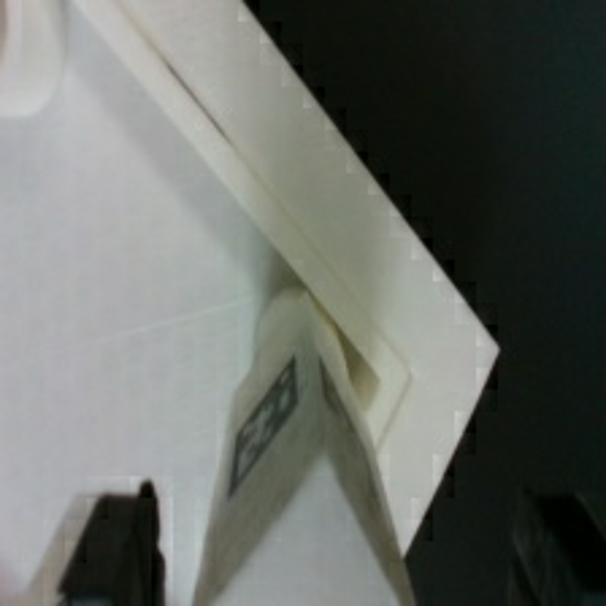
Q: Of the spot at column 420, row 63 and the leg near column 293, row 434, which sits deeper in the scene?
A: the spot at column 420, row 63
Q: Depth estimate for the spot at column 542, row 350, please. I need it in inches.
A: 6.5 in
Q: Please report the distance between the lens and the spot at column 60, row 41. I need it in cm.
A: 13.8 cm
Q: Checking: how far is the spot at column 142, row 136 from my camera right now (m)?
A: 0.146 m
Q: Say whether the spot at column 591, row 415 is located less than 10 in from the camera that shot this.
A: yes
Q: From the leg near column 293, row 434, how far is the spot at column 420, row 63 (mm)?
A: 99 mm
